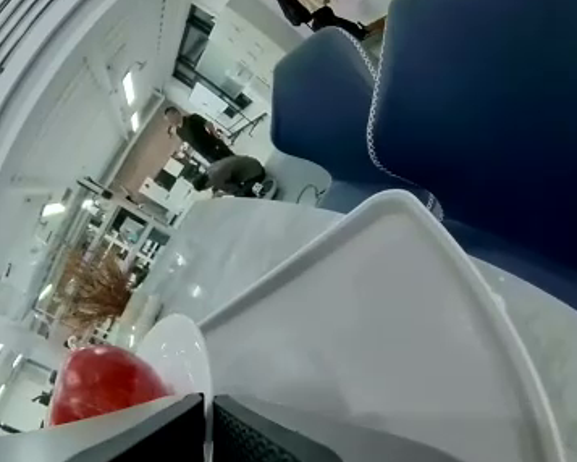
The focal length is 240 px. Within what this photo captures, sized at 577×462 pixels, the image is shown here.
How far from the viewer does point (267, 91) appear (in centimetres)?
420.1

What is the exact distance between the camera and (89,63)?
7.214 ft

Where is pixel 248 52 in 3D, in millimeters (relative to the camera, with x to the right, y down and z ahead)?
(-424, -2643, 3320)

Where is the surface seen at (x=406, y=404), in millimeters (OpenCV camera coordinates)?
(65, 82, 106)

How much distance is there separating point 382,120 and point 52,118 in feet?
11.987

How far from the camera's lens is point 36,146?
1993 mm

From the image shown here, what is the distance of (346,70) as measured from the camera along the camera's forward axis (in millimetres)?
437

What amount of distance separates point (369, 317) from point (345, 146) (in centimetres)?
47.5

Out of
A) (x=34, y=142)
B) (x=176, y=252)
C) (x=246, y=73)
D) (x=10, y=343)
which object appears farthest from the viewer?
(x=246, y=73)

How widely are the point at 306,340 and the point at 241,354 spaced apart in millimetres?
73

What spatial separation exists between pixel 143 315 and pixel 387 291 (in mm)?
497

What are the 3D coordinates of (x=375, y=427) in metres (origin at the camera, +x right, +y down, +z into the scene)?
(0.053, 0.097, 0.106)

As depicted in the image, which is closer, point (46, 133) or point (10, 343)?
point (10, 343)

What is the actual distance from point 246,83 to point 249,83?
0.239ft

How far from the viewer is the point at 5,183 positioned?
1490 mm

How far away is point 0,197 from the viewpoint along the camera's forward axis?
58.62 inches

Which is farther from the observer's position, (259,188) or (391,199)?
(259,188)

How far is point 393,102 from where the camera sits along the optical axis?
1.096 feet

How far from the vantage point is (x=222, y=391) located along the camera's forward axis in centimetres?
19.1

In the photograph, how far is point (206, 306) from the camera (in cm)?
34.5

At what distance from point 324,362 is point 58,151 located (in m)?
4.368

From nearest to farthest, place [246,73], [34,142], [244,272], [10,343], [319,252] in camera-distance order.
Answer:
[319,252], [244,272], [10,343], [34,142], [246,73]
